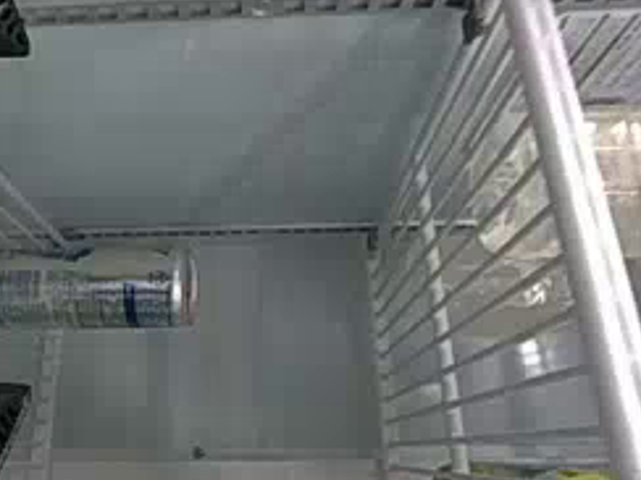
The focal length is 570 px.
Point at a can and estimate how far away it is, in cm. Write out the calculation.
Location: (124, 289)
Edge pixels: (86, 255), (86, 329)
Span in pixels = 329 − 255 = 74 px
Actual span ≈ 4.6 cm
Depth = focal length × actual span / span in pixels = 570 × 4.6 / 74 = 35.4 cm
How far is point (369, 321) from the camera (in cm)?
50.7
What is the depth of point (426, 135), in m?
0.335
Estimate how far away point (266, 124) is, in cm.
34.9
